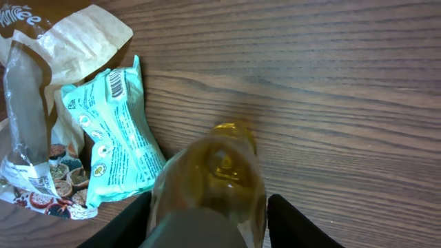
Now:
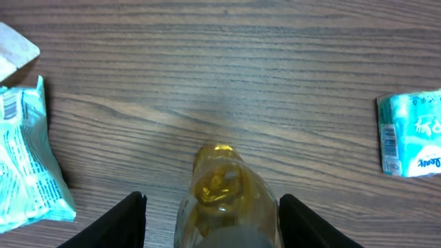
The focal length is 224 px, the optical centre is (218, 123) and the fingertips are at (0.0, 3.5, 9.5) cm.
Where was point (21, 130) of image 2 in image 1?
[127, 106]
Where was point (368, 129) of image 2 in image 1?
out of view
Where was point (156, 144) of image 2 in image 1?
[245, 116]
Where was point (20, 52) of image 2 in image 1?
[118, 34]
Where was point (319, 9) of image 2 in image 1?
out of view
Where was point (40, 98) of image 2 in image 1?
[138, 76]
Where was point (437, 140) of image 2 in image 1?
out of view
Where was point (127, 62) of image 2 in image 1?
[214, 32]
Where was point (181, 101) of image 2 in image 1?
[275, 69]
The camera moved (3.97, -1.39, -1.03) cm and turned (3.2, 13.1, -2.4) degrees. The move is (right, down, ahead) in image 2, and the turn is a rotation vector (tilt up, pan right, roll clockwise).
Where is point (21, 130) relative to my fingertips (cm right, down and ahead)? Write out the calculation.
Same point in image 1: (127, 106)
Lens distortion: small
Without the rotation = (127, 106) rotated by (-3.2, -13.1, 2.4) degrees = (61, 112)
Shift in x = 61 − 21 = 40 px
Pixels from centre = 61 − 218 = -157 px
Depth = (focal length × move right − pixels from centre × move ahead) ÷ shift = (224 × 3.97 − (-157) × (-1.03)) ÷ 40 = (889.28 − 161.71) ÷ 40 = 727.57 ÷ 40 = 18.2 cm
Right of the camera ≈ -16.3 cm
Down from the camera ≈ 0.6 cm
From the fingertips = (right, down, depth) − fingertips = (-16.3, 0.6, 18.2) − (0.0, 3.5, 9.5) = (-16.3, -2.9, 8.7) cm
If I closed now, would that point be between the fingertips? no
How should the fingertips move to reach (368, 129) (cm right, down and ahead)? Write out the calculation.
Same point in image 1: out of view, so can't triangulate
Depth ≈ 22.0 cm
Right of the camera ≈ 15.0 cm
Down from the camera ≈ 0.7 cm
From the fingertips = (right, down, depth) − fingertips = (15.0, 0.7, 22.0) − (0.0, 3.5, 9.5) = (15.0, -2.8, 12.5) cm
If I closed now, would that point be between the fingertips? no
